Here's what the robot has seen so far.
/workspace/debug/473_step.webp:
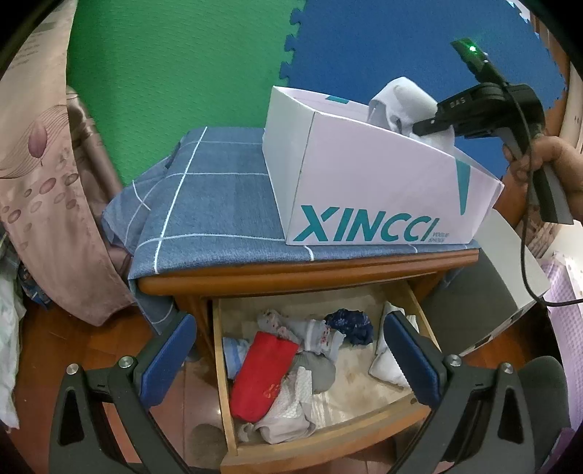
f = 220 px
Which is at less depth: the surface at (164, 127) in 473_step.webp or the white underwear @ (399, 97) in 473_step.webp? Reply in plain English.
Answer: Of the surface at (164, 127) in 473_step.webp and the white underwear @ (399, 97) in 473_step.webp, the camera is closer to the white underwear @ (399, 97) in 473_step.webp.
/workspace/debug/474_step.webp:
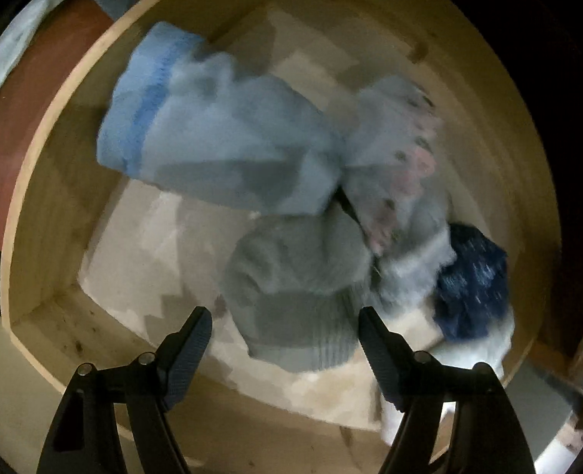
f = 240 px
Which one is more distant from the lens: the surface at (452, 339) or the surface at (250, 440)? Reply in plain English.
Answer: Between the surface at (250, 440) and the surface at (452, 339), the one that lies farther from the camera is the surface at (452, 339).
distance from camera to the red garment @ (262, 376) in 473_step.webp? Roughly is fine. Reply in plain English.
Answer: Seen from the camera, the red garment @ (262, 376) in 473_step.webp lies at a depth of 24cm.
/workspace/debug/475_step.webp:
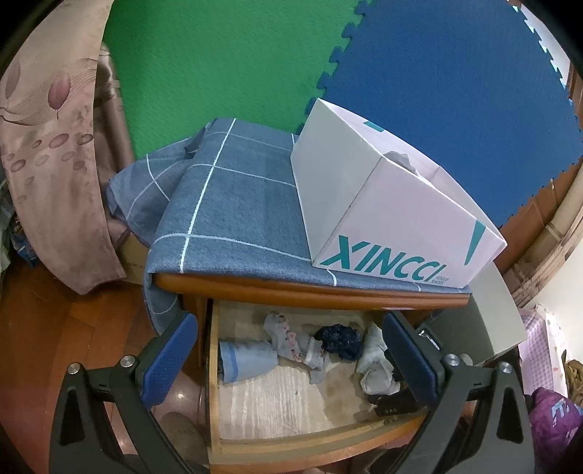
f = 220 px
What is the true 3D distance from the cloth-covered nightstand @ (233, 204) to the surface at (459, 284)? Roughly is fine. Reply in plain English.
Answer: As the crow flies, the cloth-covered nightstand @ (233, 204) to the surface at (459, 284) is 34cm.
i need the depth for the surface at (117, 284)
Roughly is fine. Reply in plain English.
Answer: The surface at (117, 284) lies at roughly 54cm from the camera.
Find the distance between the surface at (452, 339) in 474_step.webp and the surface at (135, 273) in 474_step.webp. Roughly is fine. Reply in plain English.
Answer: Measured point to point, the surface at (452, 339) in 474_step.webp and the surface at (135, 273) in 474_step.webp are 22cm apart.
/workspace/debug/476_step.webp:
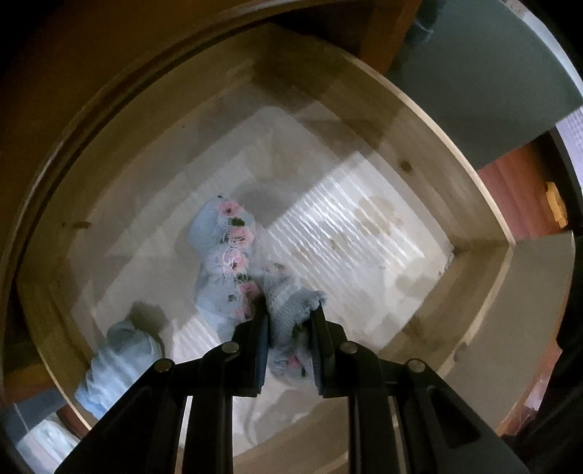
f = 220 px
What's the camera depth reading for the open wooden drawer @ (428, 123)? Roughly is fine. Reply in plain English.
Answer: The scene depth at the open wooden drawer @ (428, 123) is 13cm.
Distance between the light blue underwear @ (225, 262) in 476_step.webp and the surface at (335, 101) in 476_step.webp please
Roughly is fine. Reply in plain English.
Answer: The light blue underwear @ (225, 262) in 476_step.webp and the surface at (335, 101) in 476_step.webp are 18cm apart.
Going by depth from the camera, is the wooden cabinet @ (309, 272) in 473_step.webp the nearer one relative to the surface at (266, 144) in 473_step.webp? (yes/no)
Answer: yes
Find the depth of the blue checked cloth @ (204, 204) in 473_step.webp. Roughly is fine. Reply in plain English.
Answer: From the lens, the blue checked cloth @ (204, 204) in 473_step.webp is about 22cm away.
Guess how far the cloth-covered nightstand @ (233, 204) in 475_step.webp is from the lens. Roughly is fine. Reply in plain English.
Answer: The cloth-covered nightstand @ (233, 204) in 475_step.webp lies at roughly 22cm from the camera.
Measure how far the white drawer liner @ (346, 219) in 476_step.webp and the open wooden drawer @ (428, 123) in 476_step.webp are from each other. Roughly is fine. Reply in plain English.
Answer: Taking depth into account, the white drawer liner @ (346, 219) in 476_step.webp and the open wooden drawer @ (428, 123) in 476_step.webp are 11cm apart.
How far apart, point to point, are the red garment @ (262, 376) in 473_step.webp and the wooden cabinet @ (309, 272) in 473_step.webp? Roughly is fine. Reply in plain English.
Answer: From the red garment @ (262, 376) in 473_step.webp to the wooden cabinet @ (309, 272) in 473_step.webp it is 15cm.
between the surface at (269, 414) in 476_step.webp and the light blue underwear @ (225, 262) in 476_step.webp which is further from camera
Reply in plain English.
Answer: Of the surface at (269, 414) in 476_step.webp and the light blue underwear @ (225, 262) in 476_step.webp, the one with the larger depth is the surface at (269, 414) in 476_step.webp.
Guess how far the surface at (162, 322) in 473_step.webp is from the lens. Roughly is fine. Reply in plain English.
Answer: The estimated depth of the surface at (162, 322) in 473_step.webp from the camera is 22cm.
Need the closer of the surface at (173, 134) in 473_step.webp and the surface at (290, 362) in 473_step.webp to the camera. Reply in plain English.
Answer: Depth-wise, of the surface at (173, 134) in 473_step.webp and the surface at (290, 362) in 473_step.webp, the nearer is the surface at (290, 362) in 473_step.webp.
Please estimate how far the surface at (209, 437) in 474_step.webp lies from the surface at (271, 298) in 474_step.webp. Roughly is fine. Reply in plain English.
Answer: The surface at (271, 298) in 474_step.webp lies at a distance from the surface at (209, 437) in 474_step.webp of about 10cm.
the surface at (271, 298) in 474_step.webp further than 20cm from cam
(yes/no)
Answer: no
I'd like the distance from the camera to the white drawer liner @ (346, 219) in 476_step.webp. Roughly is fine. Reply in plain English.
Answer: From the lens, the white drawer liner @ (346, 219) in 476_step.webp is about 18cm away.
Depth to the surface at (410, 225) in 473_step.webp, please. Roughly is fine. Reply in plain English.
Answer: The camera is separated from the surface at (410, 225) in 473_step.webp by 21cm.
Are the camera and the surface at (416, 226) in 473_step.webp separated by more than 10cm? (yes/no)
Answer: yes
